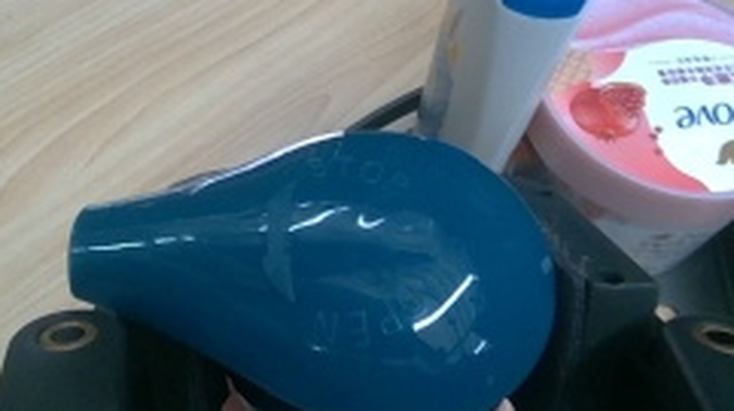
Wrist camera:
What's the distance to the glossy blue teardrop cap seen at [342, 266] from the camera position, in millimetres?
73mm

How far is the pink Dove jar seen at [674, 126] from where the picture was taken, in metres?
0.221m

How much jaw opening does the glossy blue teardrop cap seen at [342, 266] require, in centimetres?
4.4cm

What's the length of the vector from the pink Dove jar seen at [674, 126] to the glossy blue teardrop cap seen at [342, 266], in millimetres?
194mm

